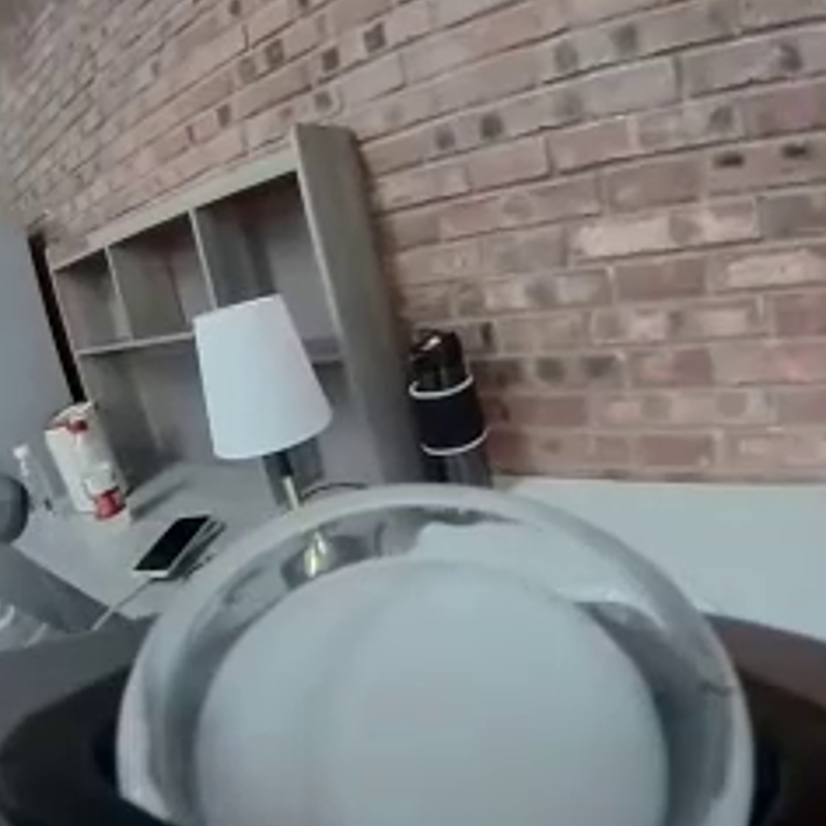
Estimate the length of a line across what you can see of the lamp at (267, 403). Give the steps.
Actual size ≈ 13.7 cm
Endpoints: (213, 419), (321, 389)
Size in pixels = √((321 − 213)² + (419 − 389)²) = 112 px
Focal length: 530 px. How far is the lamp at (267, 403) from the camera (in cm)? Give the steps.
Depth = focal length × actual size / size in pixels = 530 × 13.7 / 112 = 64.8 cm
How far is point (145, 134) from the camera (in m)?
1.075
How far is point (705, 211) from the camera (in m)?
0.578
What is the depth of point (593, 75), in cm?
59.7
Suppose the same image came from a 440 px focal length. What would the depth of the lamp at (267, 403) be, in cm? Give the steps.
Depth = focal length × actual size / size in pixels = 440 × 13.7 / 112 = 53.8 cm
